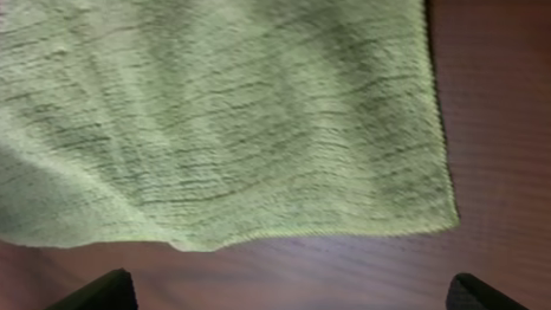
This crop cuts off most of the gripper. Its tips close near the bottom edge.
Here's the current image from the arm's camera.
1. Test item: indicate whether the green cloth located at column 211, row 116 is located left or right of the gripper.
Relative to the gripper, the green cloth located at column 211, row 116 is on the left.
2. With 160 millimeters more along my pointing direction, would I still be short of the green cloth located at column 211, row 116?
no
